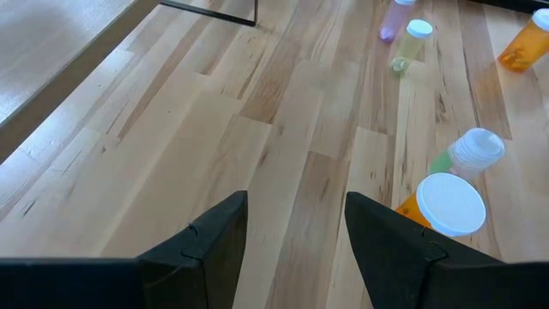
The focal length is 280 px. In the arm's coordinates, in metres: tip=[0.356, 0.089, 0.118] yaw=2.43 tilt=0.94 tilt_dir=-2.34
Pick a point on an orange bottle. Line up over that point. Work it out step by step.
Orange bottle: pixel (527, 48)
Spot straight below the gripper: (278, 274)
Gap right in the image ≈ 0.322 m
Gap up in the image ≈ 0.270 m
Image right, in the arm's axes = (cos(yaw), sin(yaw)) = (cos(2.43), sin(2.43)) = (-0.757, 0.653)
Image up, in the arm's axes = (-sin(yaw), cos(yaw)) = (-0.653, -0.757)
Move = gap right * image right + gap up * image up = 0.322 * (-0.757, 0.653) + 0.270 * (-0.653, -0.757) = (-0.420, 0.006) m
New position = tip + move = (0.356, 0.089) + (-0.420, 0.006) = (-0.064, 0.095) m
Distance to move = sqrt((-0.420)^2 + 0.006^2) = 0.420 m
Lined up already (within 0.02 m)? 0.420 >= 0.02, so no
